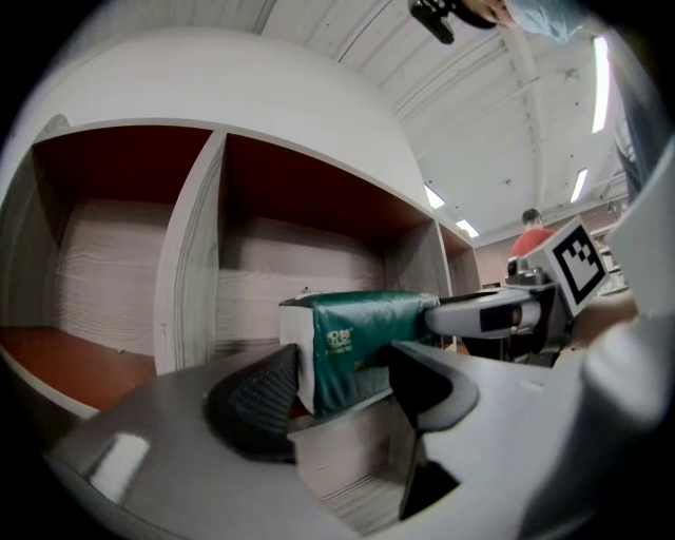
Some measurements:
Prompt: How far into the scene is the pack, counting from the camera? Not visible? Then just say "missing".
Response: 0.09 m

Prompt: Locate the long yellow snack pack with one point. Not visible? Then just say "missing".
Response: missing

